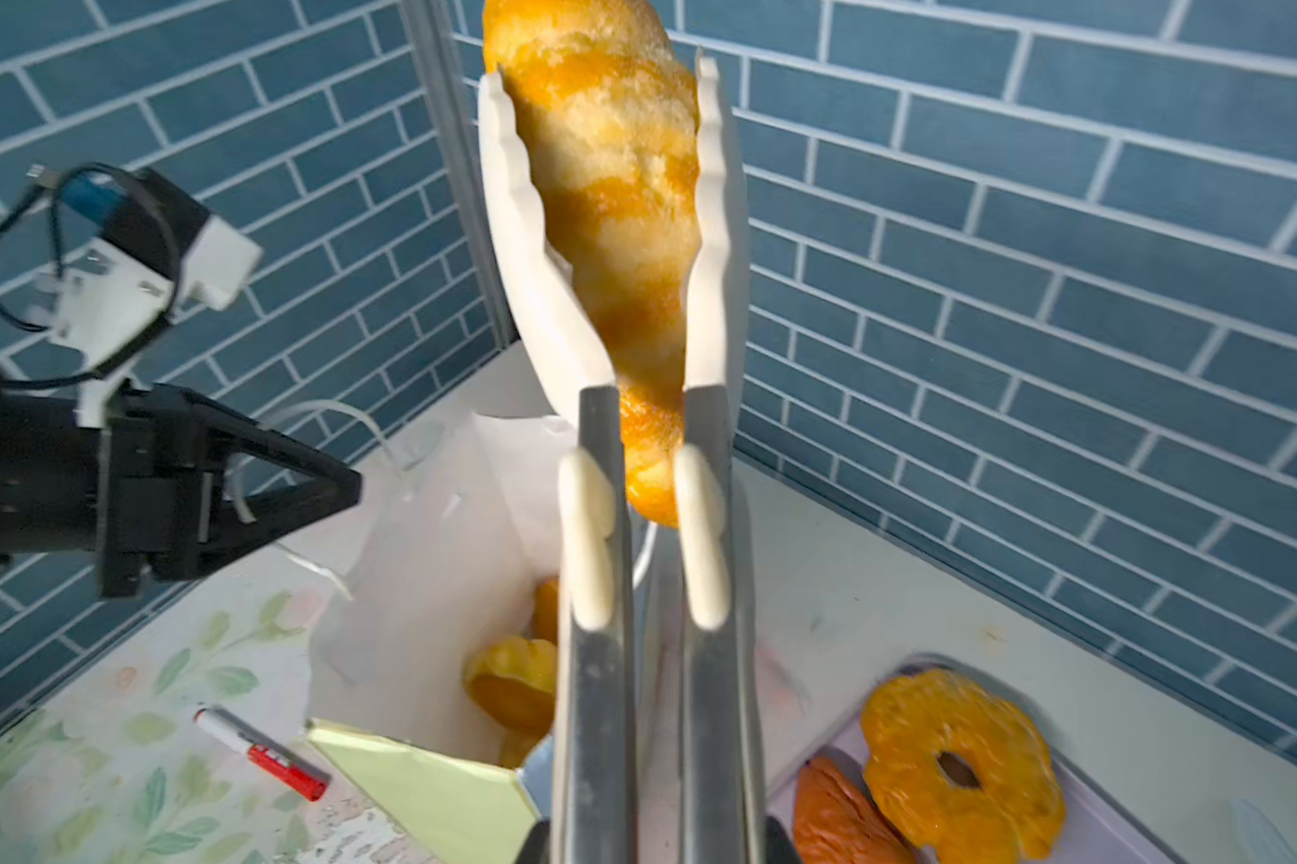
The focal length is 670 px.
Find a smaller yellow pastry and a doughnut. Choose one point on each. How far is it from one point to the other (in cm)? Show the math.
Smaller yellow pastry: at (509, 676), depth ≈ 47.7 cm
Doughnut: at (961, 778), depth ≈ 50.6 cm
Offset in the image plane ≈ 34.7 cm
Depth offset = 50.6 - 47.7 = 2.9 cm
Total distance = sqrt(offset in the image plane^2 + depth offset^2) = sqrt(34.7^2 + 2.9^2) = 34.8 cm
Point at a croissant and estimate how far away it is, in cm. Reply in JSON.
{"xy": [601, 90], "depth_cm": 15.3}
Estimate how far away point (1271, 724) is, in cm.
51.5
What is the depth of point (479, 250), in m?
0.855
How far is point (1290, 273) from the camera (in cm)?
35.5
